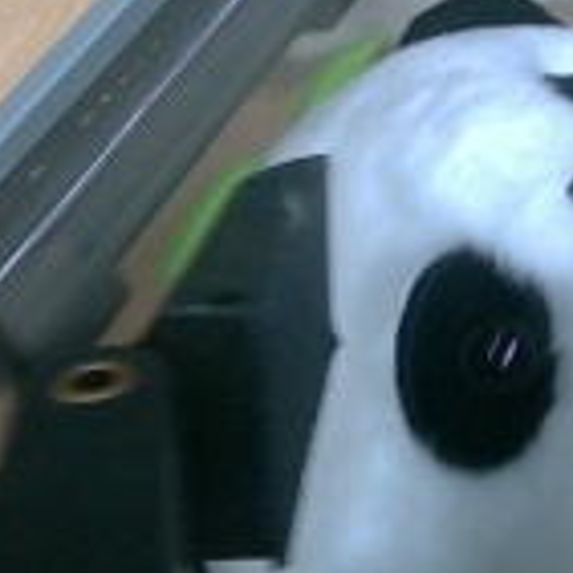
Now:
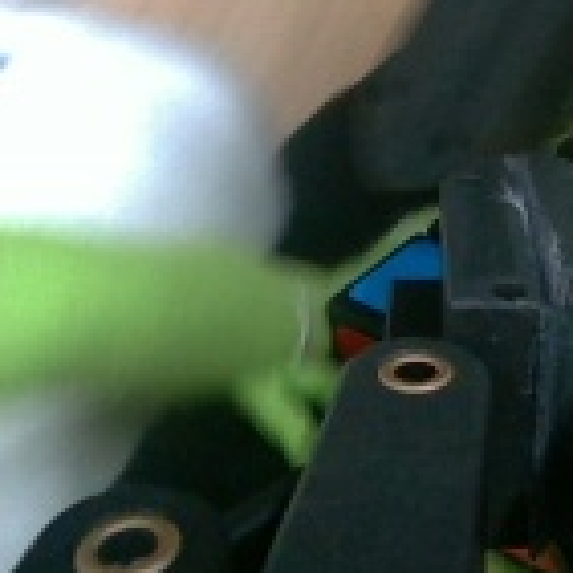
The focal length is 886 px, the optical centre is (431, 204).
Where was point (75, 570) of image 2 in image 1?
on the gripper
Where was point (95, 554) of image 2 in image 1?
on the gripper
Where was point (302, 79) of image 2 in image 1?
out of view
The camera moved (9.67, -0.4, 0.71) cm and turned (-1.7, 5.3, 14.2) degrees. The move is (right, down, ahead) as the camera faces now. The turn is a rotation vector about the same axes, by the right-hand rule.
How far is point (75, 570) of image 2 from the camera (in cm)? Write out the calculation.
Match in image 1: it moves with the camera, so can't triangulate
Depth ≈ 5.2 cm
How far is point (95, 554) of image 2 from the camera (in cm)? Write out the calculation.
Match in image 1: it moves with the camera, so can't triangulate
Depth ≈ 5.4 cm
